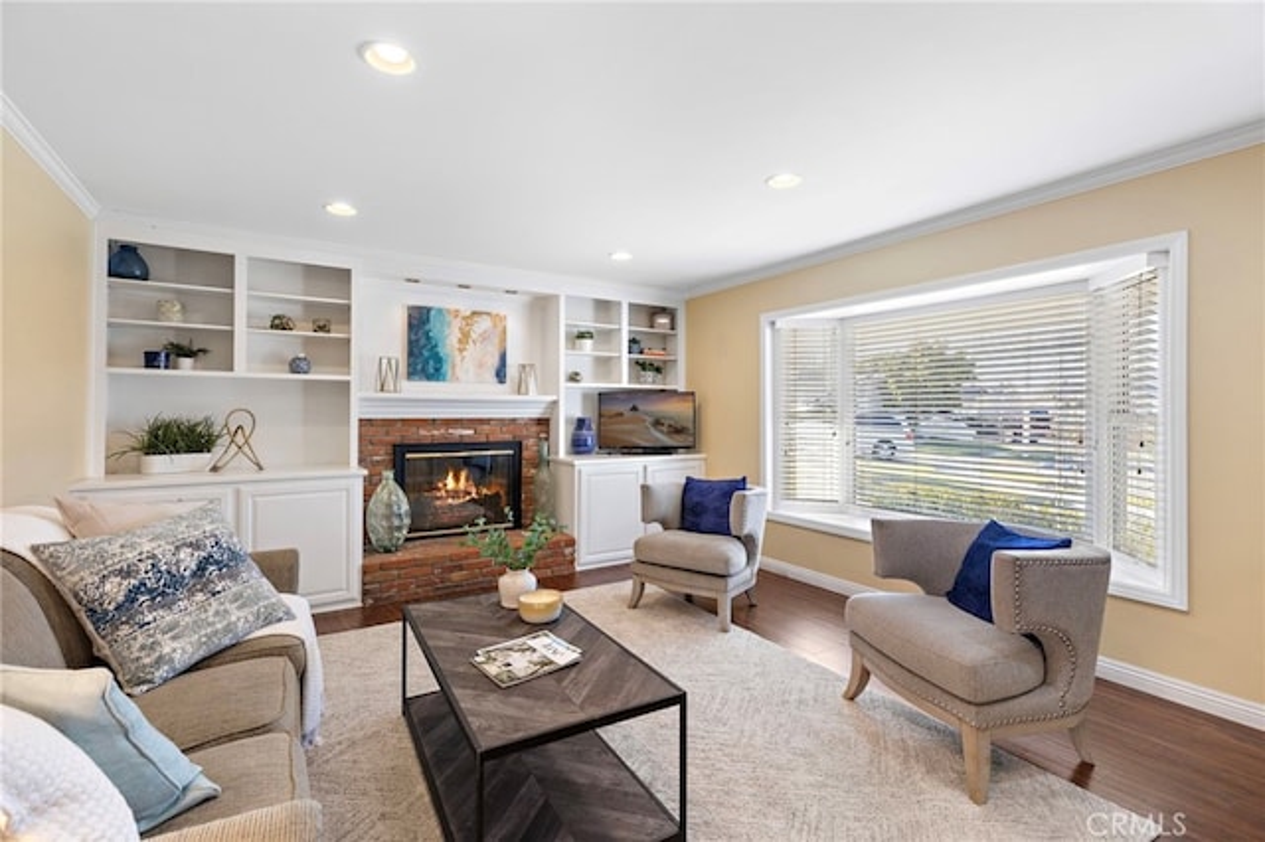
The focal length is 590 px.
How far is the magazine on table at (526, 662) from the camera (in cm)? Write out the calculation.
Opposite edges: (480, 672), (572, 644)
True size ~ 31.4 cm
Size in pixels = sqrt((572 - 480)**2 + (672 - 644)**2) = 96 px
Depth = focal length * true size / size in pixels = 590 * 31.4 / 96 = 193.0 cm
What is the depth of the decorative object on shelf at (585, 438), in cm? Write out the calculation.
Opposite edges: (583, 416), (583, 455)
True size ~ 34.2 cm
Size in pixels = 455 - 416 = 39 px
Depth = focal length * true size / size in pixels = 590 * 34.2 / 39 = 517.4 cm
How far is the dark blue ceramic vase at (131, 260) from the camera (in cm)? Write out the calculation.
Opposite edges: (107, 267), (149, 267)
True size ~ 24.9 cm
Size in pixels = 149 - 107 = 42 px
Depth = focal length * true size / size in pixels = 590 * 24.9 / 42 = 349.8 cm
